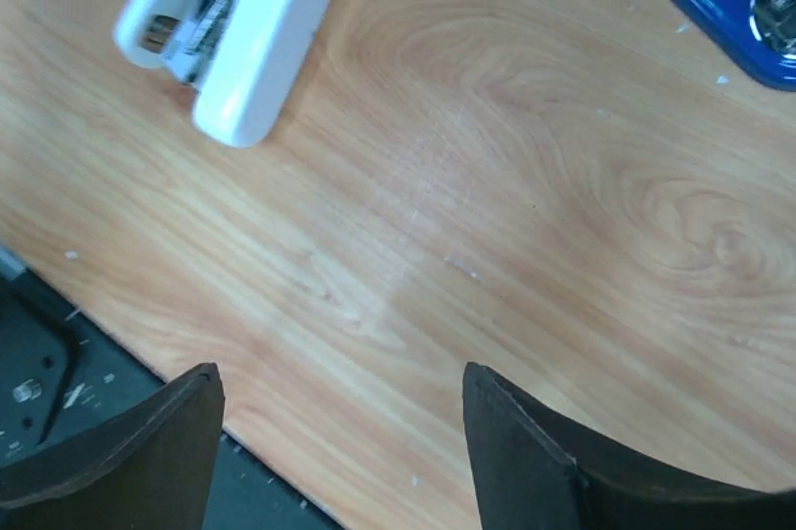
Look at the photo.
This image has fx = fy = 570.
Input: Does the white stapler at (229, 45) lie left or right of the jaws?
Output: left
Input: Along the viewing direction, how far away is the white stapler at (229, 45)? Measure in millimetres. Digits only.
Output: 182
